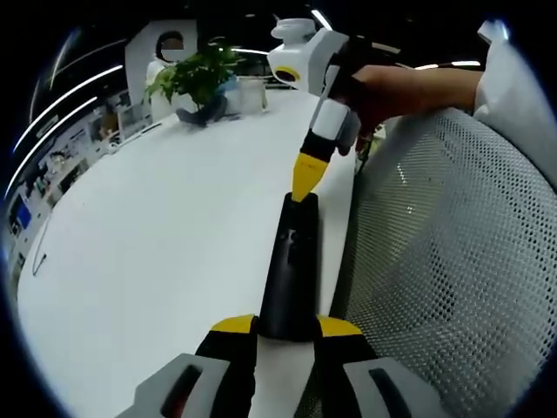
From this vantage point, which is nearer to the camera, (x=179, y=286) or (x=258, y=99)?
(x=179, y=286)

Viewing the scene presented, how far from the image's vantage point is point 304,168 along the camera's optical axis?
15.4cm

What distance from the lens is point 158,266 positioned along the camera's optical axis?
0.154 meters

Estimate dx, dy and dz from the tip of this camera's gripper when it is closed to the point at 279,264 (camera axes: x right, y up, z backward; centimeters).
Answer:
(-0.4, 1.8, -1.6)

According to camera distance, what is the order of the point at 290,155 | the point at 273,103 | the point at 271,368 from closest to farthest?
the point at 271,368
the point at 290,155
the point at 273,103

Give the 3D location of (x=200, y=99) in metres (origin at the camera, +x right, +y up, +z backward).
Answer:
(-0.300, 0.422, -0.477)

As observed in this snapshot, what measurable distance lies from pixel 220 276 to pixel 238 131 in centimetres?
38.8

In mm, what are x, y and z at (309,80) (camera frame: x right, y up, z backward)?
(23, 150, -151)

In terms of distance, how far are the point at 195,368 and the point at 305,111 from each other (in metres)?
0.674

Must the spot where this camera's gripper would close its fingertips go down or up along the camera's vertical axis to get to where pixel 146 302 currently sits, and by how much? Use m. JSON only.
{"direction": "down", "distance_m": 0.026}

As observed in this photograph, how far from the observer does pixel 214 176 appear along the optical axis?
26.4 cm

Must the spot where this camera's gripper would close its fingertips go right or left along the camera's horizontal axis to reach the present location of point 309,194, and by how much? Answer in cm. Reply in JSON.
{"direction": "right", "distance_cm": 2.5}

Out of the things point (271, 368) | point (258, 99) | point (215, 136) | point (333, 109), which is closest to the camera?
point (271, 368)

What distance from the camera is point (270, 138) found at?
1.199 feet

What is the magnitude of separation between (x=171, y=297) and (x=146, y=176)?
0.956 feet

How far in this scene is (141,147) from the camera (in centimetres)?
44.1

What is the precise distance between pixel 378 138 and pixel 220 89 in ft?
2.774

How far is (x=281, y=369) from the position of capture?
0.097m

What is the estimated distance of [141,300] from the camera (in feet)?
0.413

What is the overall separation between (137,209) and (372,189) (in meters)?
0.340

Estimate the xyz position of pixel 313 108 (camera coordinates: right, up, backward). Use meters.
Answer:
(0.099, 0.437, -0.603)

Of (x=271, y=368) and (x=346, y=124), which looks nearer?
(x=271, y=368)

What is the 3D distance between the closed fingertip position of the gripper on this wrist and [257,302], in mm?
28

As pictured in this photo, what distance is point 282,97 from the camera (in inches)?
32.80

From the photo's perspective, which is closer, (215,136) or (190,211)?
(190,211)

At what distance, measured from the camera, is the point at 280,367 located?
98mm

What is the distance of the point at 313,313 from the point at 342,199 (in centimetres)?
14.2
